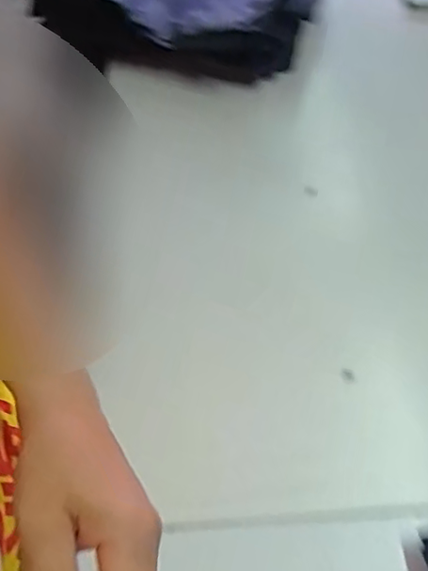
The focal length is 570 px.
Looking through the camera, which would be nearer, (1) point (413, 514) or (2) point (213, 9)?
(1) point (413, 514)

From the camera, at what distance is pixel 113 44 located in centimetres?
80.6

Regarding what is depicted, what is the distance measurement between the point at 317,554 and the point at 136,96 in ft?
2.224

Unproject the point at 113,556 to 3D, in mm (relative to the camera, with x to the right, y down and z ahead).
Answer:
(-44, 119, 250)

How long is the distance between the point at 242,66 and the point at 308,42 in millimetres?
100

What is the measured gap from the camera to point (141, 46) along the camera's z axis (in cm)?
77.9

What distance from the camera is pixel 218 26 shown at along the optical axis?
0.748 meters

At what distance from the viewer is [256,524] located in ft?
1.497

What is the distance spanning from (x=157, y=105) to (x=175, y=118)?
32 millimetres

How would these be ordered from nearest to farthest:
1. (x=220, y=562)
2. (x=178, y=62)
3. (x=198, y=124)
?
(x=220, y=562)
(x=178, y=62)
(x=198, y=124)

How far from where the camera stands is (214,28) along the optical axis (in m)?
0.749

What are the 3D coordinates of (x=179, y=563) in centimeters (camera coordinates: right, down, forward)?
(-2.7, 21.9, 44.4)

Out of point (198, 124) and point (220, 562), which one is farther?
point (198, 124)

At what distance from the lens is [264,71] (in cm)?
77.9

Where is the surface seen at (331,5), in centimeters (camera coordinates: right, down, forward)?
(18.0, -42.7, 87.7)

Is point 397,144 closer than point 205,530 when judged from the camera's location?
No

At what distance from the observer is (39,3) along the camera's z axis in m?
0.825

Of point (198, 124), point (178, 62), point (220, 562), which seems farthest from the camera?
point (198, 124)

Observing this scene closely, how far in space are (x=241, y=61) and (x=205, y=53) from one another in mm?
50

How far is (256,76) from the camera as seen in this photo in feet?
2.558

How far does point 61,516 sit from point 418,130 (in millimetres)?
728

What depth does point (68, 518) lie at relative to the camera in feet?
0.842

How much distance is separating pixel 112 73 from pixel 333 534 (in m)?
0.690
